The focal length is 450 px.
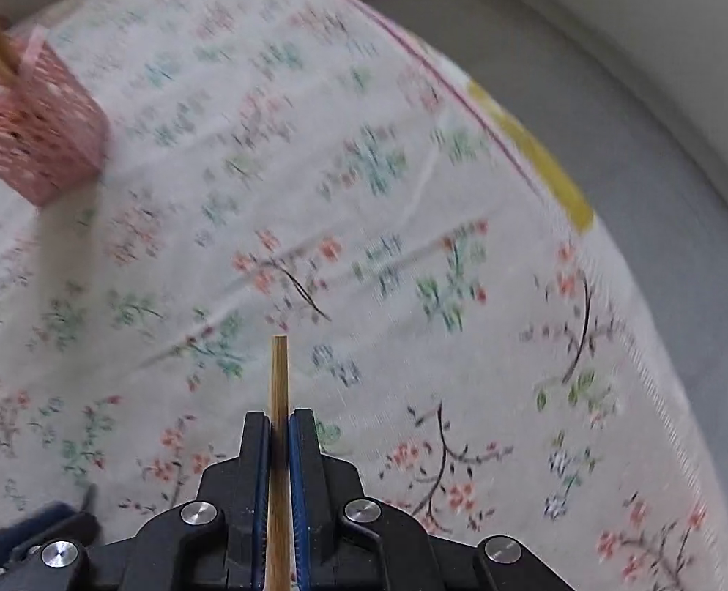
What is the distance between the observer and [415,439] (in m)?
0.18

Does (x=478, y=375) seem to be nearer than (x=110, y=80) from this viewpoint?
Yes

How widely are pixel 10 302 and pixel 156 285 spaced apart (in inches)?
5.03

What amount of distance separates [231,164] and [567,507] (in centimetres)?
25.0

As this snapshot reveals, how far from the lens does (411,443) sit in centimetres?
17.7

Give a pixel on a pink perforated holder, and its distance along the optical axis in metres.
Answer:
[36,138], 0.221 metres

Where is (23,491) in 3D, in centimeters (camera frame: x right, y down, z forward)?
(-18.8, 11.3, 18.3)

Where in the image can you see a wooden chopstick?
[278, 380]

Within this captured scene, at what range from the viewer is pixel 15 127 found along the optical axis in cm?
20.4

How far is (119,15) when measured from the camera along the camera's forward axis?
36.7cm

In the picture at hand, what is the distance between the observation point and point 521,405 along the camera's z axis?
17.6 cm

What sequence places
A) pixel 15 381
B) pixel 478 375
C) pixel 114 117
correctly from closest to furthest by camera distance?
1. pixel 478 375
2. pixel 15 381
3. pixel 114 117

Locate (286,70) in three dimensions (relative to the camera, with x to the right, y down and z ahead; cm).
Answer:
(-4.8, -15.6, 28.0)

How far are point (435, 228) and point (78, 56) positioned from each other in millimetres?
410

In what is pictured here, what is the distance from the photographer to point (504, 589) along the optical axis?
0.192 ft

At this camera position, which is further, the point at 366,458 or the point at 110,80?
the point at 110,80

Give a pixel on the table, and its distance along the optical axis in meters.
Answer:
[534,146], 0.230 meters

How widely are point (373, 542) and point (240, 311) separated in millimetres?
157

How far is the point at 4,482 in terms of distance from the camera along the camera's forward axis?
186mm

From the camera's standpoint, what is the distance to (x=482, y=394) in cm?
18.1
